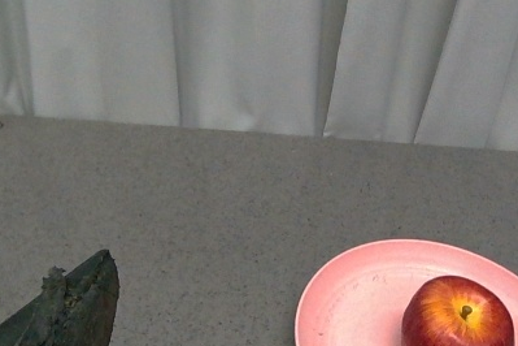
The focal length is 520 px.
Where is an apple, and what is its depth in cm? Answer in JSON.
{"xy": [456, 332], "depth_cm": 35.9}
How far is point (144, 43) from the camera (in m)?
0.67
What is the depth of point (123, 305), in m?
0.45
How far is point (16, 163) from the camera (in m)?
0.63
